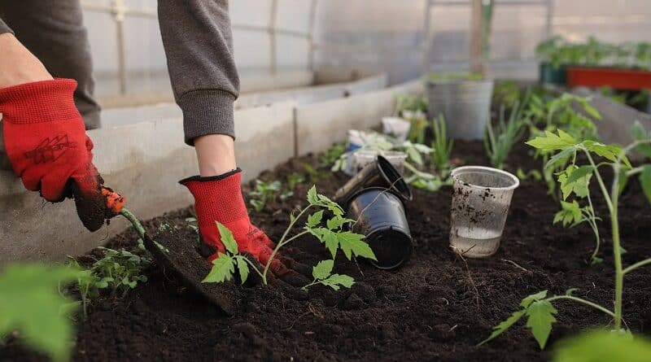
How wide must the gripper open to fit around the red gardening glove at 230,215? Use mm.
82mm

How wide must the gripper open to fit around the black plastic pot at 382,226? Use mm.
84mm

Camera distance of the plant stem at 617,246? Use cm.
89.1cm

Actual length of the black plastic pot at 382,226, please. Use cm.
13.1cm

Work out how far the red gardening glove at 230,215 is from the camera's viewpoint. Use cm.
115.6cm

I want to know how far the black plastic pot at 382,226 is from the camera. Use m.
1.189m

